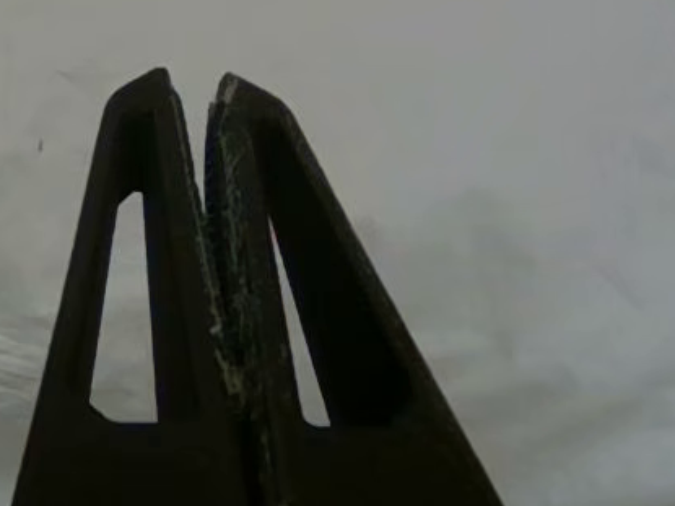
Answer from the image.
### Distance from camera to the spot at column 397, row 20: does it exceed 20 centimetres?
Yep.

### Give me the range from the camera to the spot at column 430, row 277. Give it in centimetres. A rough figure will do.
Approx. 34 centimetres.

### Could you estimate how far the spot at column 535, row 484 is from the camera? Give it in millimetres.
Approx. 368 millimetres.

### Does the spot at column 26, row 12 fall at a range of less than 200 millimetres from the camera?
Nope.

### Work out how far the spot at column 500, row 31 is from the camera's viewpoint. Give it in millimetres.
Approx. 363 millimetres.

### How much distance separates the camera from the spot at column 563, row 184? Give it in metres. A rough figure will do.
Approx. 0.36 metres.

